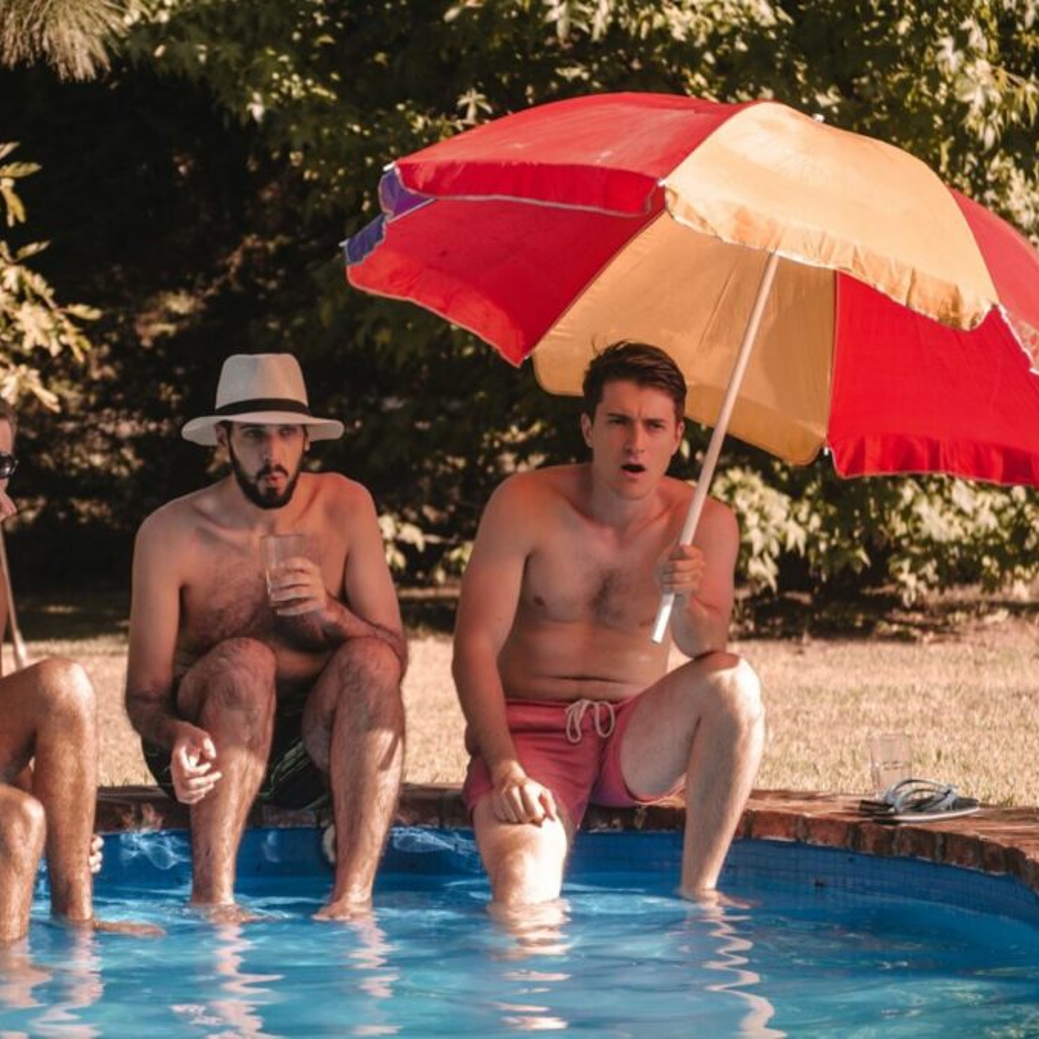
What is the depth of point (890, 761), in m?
5.742
